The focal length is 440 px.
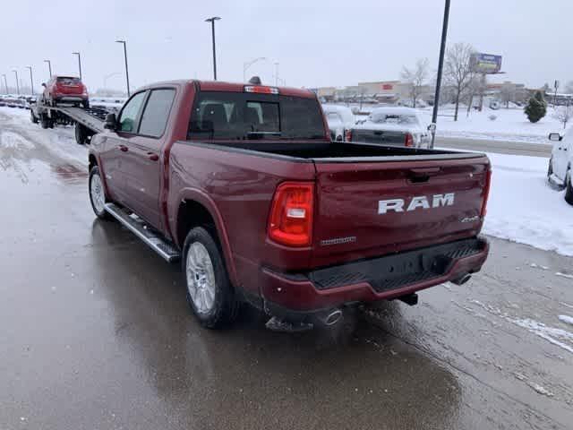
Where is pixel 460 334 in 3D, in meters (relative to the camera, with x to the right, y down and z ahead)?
(1.43, 0.98, 3.66)

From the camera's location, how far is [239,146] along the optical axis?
437 centimetres

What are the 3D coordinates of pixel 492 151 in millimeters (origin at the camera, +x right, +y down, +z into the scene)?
(9226, -2822, 19859)

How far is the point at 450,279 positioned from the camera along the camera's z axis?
3.37m

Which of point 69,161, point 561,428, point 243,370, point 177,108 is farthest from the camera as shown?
point 69,161

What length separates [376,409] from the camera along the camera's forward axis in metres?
2.78

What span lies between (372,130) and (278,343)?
387 inches

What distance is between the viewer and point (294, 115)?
4.85 meters

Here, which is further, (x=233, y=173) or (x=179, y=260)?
(x=179, y=260)

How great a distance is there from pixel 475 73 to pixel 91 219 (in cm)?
6210

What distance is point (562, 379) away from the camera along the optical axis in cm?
309

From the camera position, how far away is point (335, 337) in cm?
362

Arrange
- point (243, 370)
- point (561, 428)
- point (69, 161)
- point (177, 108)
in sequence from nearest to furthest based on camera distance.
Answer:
point (561, 428) → point (243, 370) → point (177, 108) → point (69, 161)

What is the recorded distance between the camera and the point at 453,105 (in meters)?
79.6

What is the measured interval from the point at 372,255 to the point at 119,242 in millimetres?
3925

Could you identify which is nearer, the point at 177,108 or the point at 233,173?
the point at 233,173

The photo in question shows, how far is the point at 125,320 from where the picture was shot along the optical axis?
3.80 meters

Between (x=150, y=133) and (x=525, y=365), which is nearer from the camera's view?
(x=525, y=365)

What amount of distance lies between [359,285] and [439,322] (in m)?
1.44

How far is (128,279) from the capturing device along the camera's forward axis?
4.65 metres

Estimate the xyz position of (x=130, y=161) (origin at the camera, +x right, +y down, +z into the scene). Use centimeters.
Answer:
(-176, -60, 500)

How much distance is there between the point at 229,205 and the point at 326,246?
769mm

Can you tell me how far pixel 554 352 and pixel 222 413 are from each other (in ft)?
8.38
